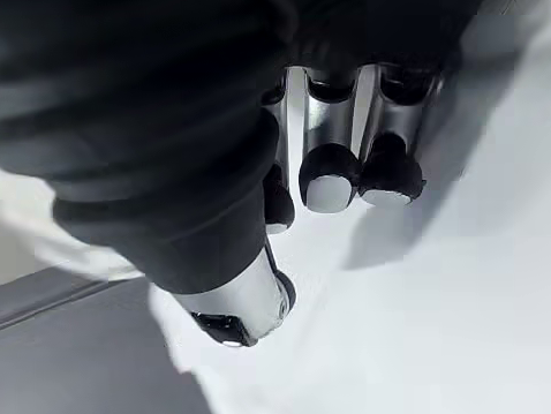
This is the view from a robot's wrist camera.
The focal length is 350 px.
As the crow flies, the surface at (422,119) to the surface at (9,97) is 10.5 cm.
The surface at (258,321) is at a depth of 10.7 cm.
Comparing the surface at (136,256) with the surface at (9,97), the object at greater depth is the surface at (136,256).
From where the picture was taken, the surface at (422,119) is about 11.3 cm away.
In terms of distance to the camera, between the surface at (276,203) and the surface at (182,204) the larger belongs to the surface at (276,203).
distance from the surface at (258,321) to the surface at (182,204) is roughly 5.4 cm
